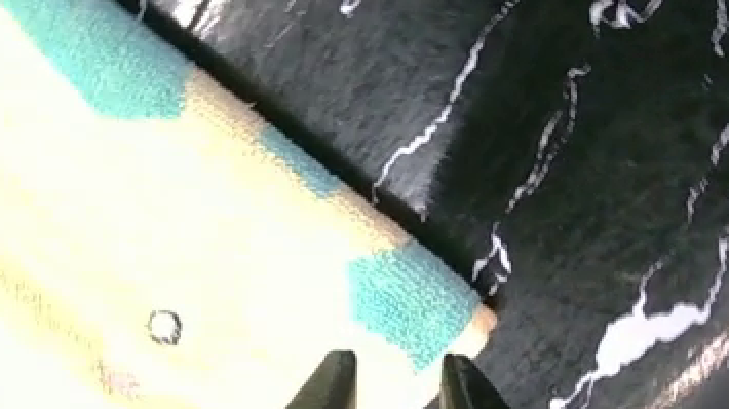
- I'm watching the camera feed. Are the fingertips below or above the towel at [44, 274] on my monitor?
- below
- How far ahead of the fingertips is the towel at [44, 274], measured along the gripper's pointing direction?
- around 5.1 cm
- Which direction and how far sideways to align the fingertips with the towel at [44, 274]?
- 9.2 cm left
